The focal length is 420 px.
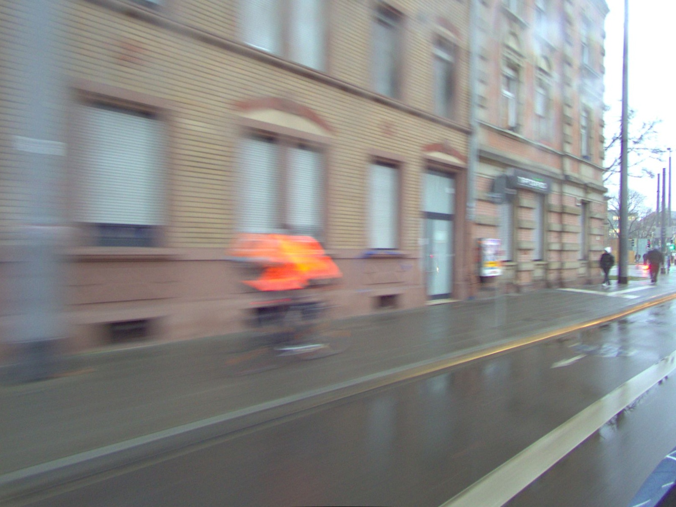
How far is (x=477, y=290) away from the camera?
1140cm

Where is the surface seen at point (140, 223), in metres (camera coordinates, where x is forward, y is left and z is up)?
(6.16, 2.87, 0.42)

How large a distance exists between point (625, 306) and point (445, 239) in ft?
17.0

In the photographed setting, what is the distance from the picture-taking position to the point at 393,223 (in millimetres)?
9716

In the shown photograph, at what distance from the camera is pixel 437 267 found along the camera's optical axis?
1106 centimetres

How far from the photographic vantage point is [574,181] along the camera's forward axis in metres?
15.8

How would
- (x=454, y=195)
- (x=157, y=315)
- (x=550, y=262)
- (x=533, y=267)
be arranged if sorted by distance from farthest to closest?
(x=550, y=262) > (x=533, y=267) > (x=454, y=195) > (x=157, y=315)

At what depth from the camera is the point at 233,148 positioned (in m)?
6.88

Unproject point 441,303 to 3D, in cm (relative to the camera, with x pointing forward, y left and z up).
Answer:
(1037, -257, -120)

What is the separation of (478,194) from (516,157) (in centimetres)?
252

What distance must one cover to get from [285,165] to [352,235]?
79.5 inches

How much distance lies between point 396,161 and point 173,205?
5200 mm

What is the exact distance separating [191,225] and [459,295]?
7529 mm

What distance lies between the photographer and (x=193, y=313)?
644cm

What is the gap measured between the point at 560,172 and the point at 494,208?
4413 millimetres

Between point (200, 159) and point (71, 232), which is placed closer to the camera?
point (71, 232)

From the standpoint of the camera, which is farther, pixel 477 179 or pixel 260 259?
pixel 477 179

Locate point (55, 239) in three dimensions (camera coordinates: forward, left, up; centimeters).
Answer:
(453, 303, 14)

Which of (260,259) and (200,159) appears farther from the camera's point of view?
(200,159)

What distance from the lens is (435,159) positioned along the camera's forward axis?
10.5 m

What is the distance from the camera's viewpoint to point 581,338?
1697 cm

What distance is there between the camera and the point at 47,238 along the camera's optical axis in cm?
449

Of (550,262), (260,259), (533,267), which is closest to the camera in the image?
(260,259)
